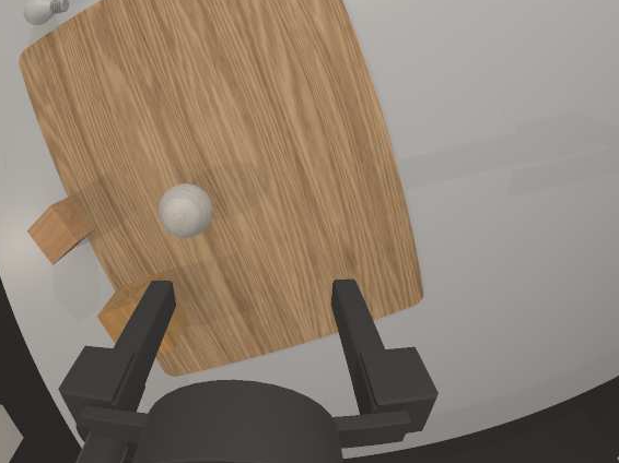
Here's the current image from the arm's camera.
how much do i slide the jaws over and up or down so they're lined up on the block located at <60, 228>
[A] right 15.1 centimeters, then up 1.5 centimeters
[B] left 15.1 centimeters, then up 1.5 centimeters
[B]

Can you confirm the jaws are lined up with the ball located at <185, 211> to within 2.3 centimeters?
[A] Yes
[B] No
[B]

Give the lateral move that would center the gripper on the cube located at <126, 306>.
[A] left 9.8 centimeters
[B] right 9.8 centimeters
[A]

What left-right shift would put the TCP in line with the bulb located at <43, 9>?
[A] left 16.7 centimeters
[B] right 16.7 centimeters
[A]

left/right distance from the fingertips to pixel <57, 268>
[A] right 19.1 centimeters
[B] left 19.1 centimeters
[B]

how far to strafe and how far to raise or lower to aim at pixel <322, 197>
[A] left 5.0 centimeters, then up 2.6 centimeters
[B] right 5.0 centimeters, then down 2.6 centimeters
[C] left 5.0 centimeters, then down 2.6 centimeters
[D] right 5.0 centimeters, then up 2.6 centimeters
[D]

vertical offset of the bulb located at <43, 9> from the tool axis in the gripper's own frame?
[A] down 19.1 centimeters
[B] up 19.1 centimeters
[B]

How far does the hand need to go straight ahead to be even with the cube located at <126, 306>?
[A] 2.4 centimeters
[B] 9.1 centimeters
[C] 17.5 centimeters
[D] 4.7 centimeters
[D]

